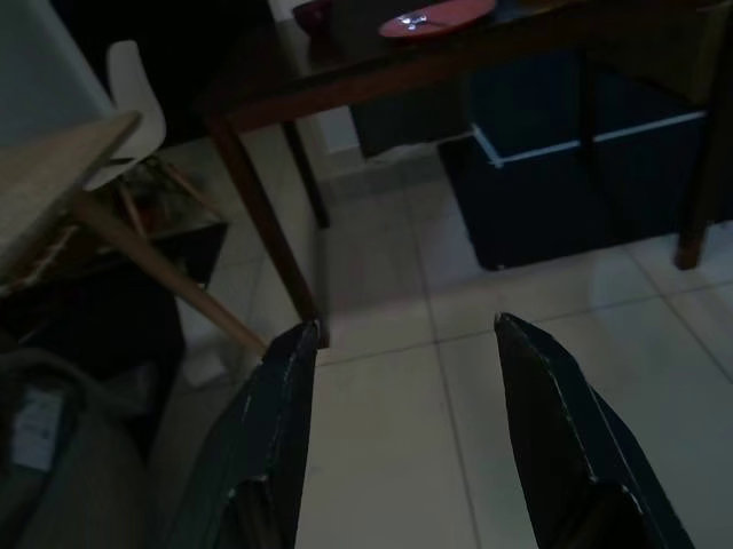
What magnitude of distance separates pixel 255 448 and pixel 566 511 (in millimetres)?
49

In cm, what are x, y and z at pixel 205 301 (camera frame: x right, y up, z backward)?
(-34.8, -5.8, -98.9)

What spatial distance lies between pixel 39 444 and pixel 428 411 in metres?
0.695

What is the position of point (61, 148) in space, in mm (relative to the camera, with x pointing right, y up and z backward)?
(-539, 221, -812)

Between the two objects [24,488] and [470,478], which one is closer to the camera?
[24,488]

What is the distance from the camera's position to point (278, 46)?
1.032m

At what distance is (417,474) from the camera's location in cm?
91.5

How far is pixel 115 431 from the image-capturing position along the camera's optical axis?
898 millimetres

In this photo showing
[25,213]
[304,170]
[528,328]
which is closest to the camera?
[528,328]

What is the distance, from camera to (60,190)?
2.137 feet

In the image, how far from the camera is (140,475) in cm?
93.6

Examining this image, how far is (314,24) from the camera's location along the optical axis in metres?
0.983

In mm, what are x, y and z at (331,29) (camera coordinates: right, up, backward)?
(-85, 542, -1028)

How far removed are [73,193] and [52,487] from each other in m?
0.424

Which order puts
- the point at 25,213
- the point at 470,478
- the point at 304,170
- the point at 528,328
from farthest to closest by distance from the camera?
the point at 304,170 → the point at 470,478 → the point at 25,213 → the point at 528,328

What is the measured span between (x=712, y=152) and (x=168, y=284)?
111.5 centimetres

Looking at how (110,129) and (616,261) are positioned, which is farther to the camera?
(616,261)

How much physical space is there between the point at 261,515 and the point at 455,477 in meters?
0.913

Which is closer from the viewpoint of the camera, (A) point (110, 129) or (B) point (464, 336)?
(A) point (110, 129)

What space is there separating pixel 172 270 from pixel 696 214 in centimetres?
112.2

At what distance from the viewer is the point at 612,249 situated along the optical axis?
122.8cm

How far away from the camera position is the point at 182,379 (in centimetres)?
126.3

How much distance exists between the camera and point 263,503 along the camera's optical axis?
2.69 inches
